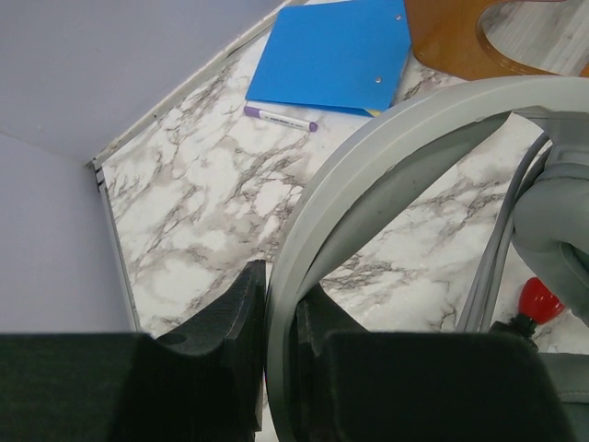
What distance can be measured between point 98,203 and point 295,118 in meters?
0.42

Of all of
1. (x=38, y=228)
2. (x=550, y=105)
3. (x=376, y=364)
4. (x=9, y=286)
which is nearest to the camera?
(x=376, y=364)

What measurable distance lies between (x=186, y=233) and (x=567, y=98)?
0.50 m

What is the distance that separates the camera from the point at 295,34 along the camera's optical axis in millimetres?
525

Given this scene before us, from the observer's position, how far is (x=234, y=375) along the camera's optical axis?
6.7cm

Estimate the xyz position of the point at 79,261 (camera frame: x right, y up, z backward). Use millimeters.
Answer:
(-343, -56, -563)

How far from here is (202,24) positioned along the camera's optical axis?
547mm

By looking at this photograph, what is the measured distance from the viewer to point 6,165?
21.41 inches

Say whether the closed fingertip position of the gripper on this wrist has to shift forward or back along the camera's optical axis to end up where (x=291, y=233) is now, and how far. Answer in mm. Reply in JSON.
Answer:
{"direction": "back", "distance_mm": 39}

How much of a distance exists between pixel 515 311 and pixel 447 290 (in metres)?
0.06

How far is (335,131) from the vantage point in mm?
472

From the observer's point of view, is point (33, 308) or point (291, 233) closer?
point (291, 233)

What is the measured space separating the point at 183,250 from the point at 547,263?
46.1 centimetres

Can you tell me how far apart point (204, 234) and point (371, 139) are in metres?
0.44

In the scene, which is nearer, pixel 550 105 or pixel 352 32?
pixel 550 105

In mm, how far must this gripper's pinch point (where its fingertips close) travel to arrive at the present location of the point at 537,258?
117

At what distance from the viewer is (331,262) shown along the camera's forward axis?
0.348ft

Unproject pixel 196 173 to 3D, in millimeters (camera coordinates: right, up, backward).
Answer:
(-155, 79, -552)

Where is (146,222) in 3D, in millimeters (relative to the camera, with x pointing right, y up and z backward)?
(-239, 5, -569)

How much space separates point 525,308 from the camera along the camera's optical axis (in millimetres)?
323

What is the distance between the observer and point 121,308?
57.4cm

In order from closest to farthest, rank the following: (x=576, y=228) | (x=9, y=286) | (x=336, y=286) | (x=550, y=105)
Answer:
(x=550, y=105), (x=576, y=228), (x=336, y=286), (x=9, y=286)

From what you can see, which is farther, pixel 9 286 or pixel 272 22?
pixel 272 22

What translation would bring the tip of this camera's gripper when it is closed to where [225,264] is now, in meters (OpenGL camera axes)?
(-0.091, -0.035, -0.343)

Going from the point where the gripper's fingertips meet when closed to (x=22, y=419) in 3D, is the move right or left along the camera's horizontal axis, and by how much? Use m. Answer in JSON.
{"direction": "left", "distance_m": 0.016}

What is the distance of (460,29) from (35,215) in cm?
61.4

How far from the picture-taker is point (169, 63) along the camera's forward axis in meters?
0.58
